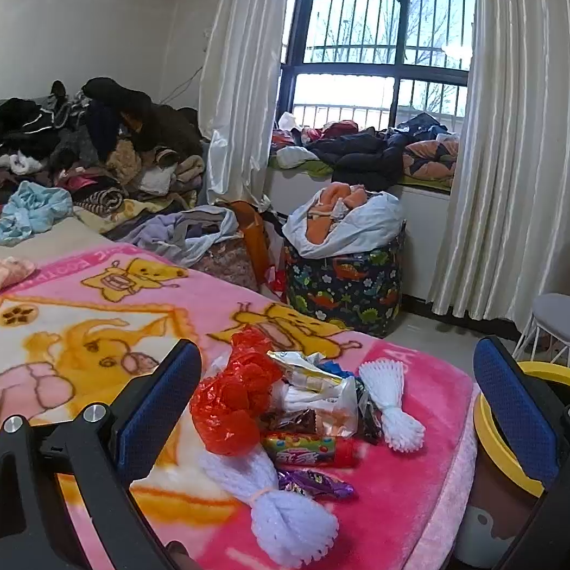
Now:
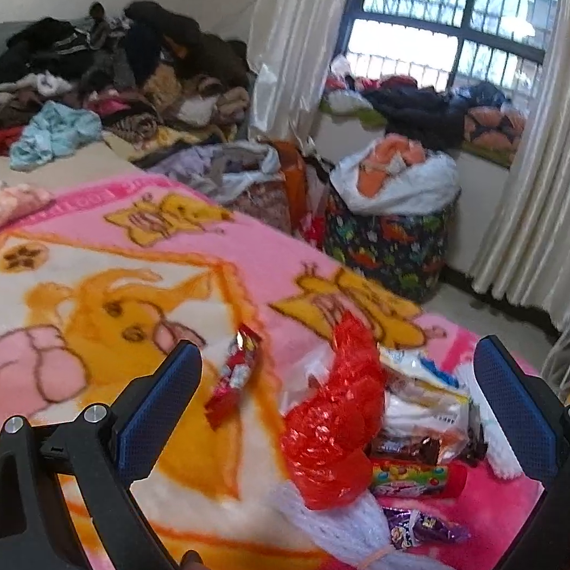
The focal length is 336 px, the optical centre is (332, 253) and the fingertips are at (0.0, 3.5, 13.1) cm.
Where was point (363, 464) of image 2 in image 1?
[246, 421]
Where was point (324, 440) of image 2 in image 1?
[212, 399]
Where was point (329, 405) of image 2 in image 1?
[219, 380]
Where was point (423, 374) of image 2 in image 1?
[304, 364]
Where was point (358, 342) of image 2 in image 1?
[249, 343]
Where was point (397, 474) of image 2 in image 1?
[291, 442]
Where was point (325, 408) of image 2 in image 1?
[218, 382]
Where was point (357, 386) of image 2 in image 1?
[243, 369]
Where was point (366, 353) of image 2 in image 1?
[254, 349]
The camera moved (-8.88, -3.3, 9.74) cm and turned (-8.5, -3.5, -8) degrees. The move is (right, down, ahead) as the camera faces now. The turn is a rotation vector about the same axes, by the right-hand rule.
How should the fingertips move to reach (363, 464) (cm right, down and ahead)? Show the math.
Match in image 1: (246, 421)
Lens distortion: too large to triangulate
Depth by eye ≈ 16.3 cm
Right of the camera ≈ 1.7 cm
Down from the camera ≈ 12.1 cm
From the fingertips = (right, down, depth) - fingertips = (1.7, 12.1, 16.3) - (0.0, 3.5, 13.1) = (1.7, 8.6, 3.2) cm
Between the fingers? no
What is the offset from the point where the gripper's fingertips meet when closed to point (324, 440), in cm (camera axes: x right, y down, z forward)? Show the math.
Match in image 1: (212, 399)
Lens distortion: large, but it has little effect on this depth
Corrected for the turn = (212, 399) rotated by (8.5, 3.5, 8) degrees = (225, 326)
Shift in y = 326 - 440 = -114 px
Pixels from centre = 326 - 253 = 73 px
Depth = (focal length · move down - pixels from centre · move ahead) / shift = (336 · (-3.3) - 73 · 9.74) / (-114) = (-1108.8 - 711.02) / (-114) = -1819.82 / (-114) = 16.0 cm
Right of the camera ≈ -0.5 cm
Down from the camera ≈ 10.1 cm
From the fingertips = (right, down, depth) - fingertips = (-0.5, 10.1, 16.0) - (0.0, 3.5, 13.1) = (-0.5, 6.6, 2.9) cm
Between the fingers? no
